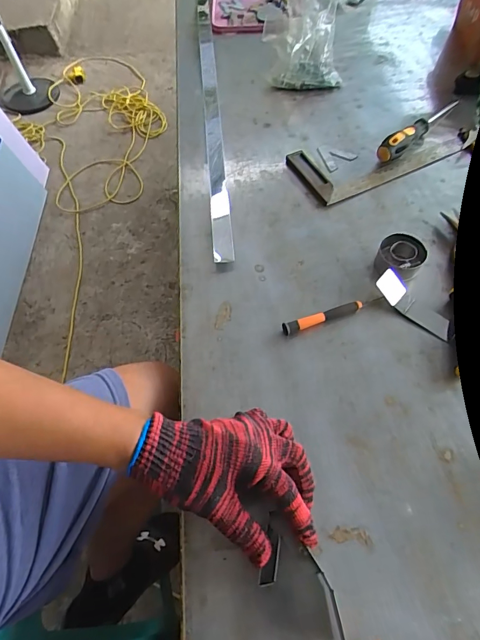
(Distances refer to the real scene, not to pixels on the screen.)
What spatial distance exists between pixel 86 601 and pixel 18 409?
515 mm

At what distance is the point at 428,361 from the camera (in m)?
0.44

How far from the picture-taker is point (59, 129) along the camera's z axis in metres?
1.91

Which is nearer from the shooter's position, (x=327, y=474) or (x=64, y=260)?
(x=327, y=474)

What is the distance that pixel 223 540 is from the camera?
1.202 feet

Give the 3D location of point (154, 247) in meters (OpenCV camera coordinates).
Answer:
(-0.321, -0.275, 1.534)

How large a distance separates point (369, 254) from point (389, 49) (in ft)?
1.68

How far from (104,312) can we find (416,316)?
1.15 m

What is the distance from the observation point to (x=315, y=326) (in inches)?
18.47

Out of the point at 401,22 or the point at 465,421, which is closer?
the point at 465,421

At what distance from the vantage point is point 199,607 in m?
0.34

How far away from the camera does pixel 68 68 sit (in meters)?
2.05

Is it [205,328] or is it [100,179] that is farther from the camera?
[100,179]

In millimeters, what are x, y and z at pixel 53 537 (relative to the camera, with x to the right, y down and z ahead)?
(-178, 208, 388)

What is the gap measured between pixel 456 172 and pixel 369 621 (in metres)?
0.57

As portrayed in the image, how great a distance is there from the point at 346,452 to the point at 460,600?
14.2 cm

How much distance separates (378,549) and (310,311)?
0.805 ft

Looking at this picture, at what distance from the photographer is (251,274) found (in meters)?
0.52

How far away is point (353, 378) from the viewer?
1.440 ft

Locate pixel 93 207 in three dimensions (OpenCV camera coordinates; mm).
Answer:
(-604, -464, 1676)

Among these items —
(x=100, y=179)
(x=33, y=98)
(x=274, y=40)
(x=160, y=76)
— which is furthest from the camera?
(x=160, y=76)

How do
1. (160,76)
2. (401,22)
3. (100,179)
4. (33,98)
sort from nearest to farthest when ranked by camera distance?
(401,22) < (100,179) < (33,98) < (160,76)

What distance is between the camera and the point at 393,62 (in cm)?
74.3
